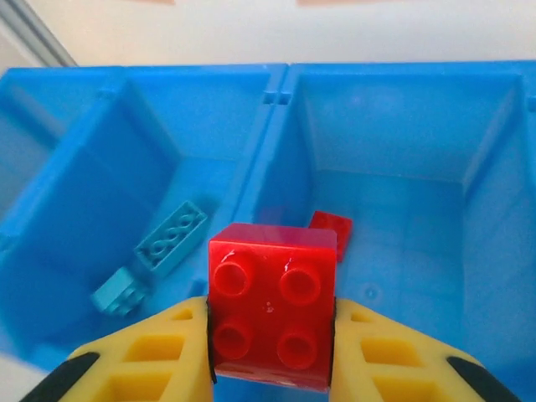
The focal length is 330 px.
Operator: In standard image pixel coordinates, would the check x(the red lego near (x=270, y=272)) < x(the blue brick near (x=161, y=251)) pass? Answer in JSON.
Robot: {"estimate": "no"}
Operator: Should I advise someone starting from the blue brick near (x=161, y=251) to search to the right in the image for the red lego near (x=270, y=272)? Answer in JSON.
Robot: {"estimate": "yes"}
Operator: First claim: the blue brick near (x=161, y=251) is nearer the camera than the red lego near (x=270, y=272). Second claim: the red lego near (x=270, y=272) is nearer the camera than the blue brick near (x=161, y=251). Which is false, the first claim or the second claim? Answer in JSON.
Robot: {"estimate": "the first claim"}
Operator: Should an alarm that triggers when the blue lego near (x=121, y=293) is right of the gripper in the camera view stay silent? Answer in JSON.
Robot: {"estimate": "yes"}
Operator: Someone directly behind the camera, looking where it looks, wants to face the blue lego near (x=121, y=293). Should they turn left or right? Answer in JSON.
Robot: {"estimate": "left"}
